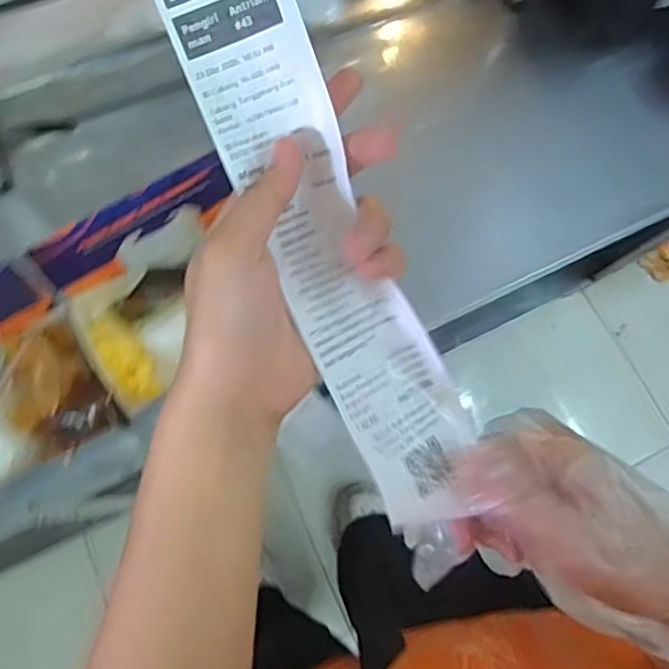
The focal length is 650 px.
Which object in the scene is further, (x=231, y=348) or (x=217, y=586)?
(x=217, y=586)

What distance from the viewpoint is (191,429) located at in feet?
0.903

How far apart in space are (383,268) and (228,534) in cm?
13.2

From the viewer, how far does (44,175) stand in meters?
0.604

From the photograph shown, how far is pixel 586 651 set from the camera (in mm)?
356

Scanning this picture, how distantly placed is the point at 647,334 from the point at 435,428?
1.619 m

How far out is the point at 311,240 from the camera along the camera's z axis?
0.287 metres

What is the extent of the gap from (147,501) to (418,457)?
119 millimetres

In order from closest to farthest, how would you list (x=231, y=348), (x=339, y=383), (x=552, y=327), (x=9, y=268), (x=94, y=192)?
(x=231, y=348)
(x=339, y=383)
(x=9, y=268)
(x=94, y=192)
(x=552, y=327)

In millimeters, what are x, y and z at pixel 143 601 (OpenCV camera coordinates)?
(-84, 112, 298)

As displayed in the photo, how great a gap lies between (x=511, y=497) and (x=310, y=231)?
0.145m

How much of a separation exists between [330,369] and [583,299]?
1.298 meters

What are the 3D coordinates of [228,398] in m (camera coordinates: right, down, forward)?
(-0.045, 0.024, 0.273)

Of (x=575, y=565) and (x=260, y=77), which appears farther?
(x=575, y=565)

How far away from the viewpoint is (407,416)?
30.2 cm

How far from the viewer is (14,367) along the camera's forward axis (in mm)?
489

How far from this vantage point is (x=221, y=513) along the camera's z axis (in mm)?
289

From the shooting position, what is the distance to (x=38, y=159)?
602 millimetres

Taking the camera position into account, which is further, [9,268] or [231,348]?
[9,268]

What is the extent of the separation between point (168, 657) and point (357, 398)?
137 mm

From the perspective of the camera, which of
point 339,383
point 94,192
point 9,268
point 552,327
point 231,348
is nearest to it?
point 231,348

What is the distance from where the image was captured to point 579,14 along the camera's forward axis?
2.182ft

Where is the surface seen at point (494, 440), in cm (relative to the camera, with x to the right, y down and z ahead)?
(7.1, 4.5, 30.7)
